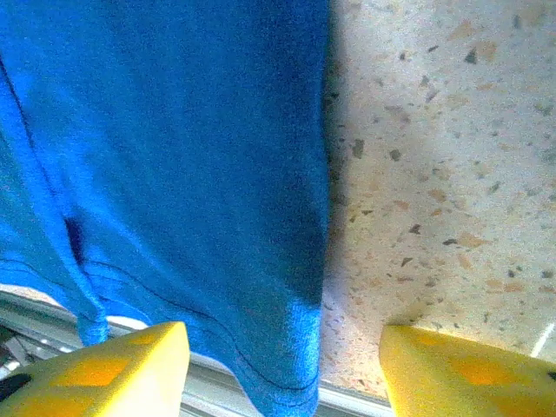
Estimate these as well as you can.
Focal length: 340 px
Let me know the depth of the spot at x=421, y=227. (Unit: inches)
2.8
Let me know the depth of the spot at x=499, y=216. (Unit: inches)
2.4
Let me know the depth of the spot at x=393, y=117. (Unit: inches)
2.5
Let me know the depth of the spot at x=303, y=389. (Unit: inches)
3.8
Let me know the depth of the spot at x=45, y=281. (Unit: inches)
6.8
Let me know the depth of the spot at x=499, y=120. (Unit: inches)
2.2
